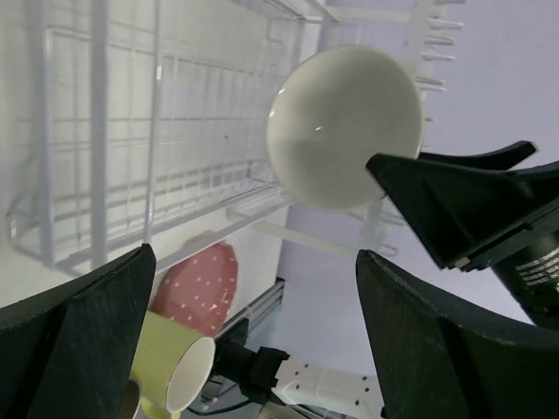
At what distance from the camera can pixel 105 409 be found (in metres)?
0.105

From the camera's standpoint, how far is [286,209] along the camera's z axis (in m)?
0.843

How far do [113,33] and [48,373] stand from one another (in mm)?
333

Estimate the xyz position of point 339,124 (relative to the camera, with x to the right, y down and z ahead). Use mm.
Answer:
(45, -64, 282)

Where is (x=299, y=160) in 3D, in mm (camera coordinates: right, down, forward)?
(15, -38, 289)

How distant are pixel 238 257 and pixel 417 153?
0.480 meters

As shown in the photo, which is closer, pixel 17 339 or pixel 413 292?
pixel 17 339

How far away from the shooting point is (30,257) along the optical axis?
310 millimetres

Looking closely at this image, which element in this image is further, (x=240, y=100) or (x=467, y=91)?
(x=467, y=91)

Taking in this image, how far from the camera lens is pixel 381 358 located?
0.381 feet

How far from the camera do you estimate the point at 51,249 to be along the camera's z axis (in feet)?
1.065

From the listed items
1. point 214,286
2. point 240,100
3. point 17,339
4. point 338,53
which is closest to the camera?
point 17,339

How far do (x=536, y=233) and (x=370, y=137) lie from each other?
0.119 meters

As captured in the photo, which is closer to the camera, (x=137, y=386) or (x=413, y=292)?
(x=413, y=292)

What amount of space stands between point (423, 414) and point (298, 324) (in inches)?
35.24

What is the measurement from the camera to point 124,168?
0.381m

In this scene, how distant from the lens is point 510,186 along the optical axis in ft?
0.698

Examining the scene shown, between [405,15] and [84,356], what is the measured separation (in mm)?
528

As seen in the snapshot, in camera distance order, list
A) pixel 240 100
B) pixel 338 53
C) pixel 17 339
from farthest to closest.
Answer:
1. pixel 240 100
2. pixel 338 53
3. pixel 17 339

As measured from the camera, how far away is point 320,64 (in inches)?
10.42

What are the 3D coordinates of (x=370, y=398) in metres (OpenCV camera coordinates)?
(0.124, 0.259, 0.507)

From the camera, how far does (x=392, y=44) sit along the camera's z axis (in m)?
0.746

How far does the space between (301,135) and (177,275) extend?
11.59 inches
